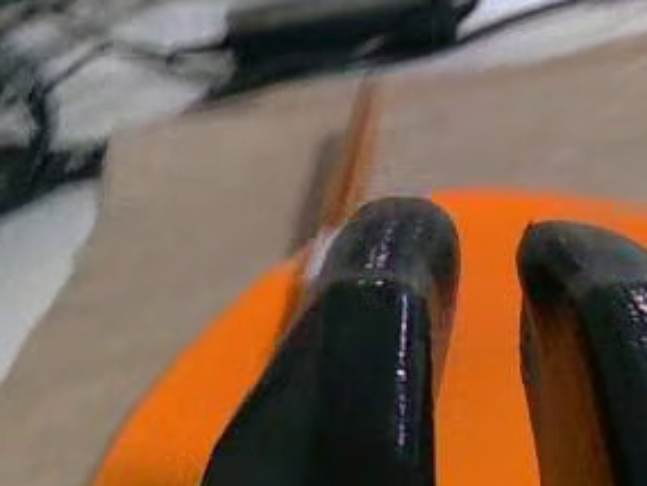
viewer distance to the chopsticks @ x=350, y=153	36.6 cm
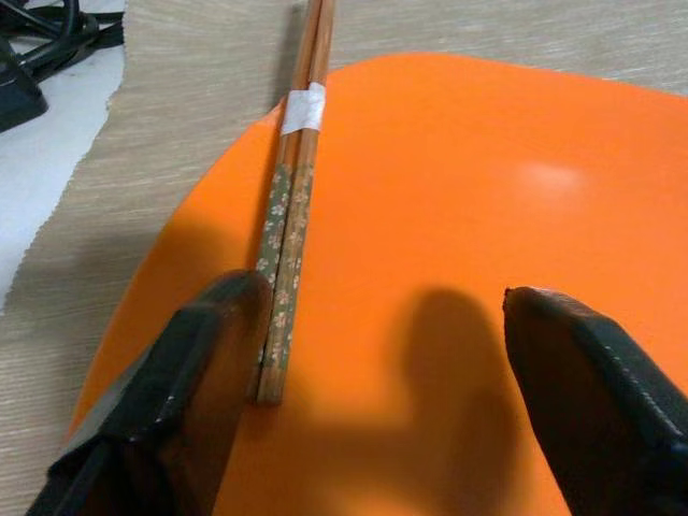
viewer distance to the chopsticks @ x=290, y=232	13.3 cm
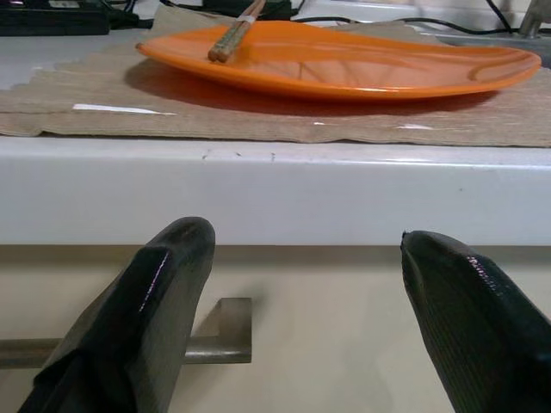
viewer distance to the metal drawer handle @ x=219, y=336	16.6 cm
